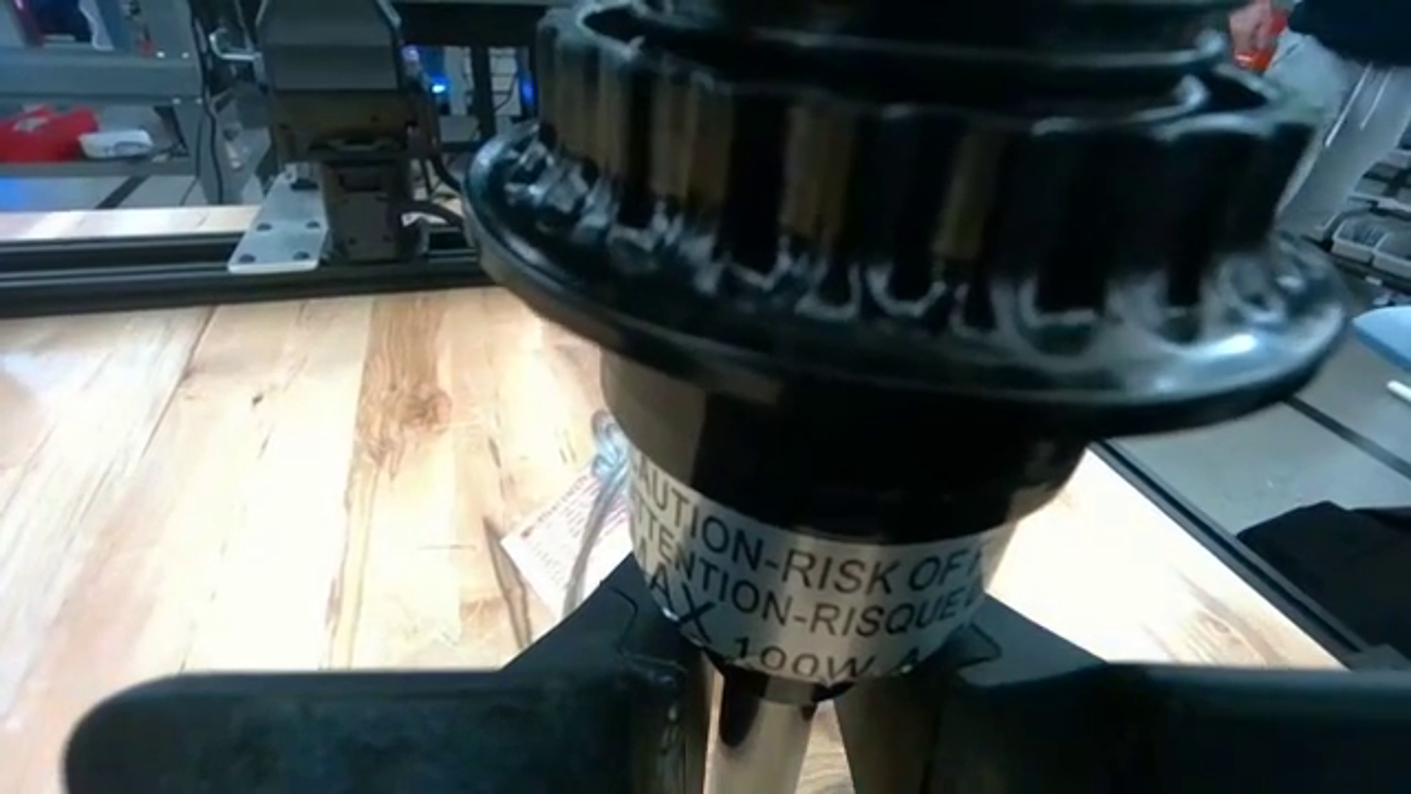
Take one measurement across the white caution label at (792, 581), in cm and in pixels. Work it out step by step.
True span ~ 3.0 cm
Opposite edges: (634, 550), (971, 616)
Span in the image = sqrt((971 - 634)**2 + (616 - 550)**2) = 343 px
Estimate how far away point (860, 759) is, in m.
0.081
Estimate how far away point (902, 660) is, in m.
0.061
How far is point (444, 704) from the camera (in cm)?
3.5
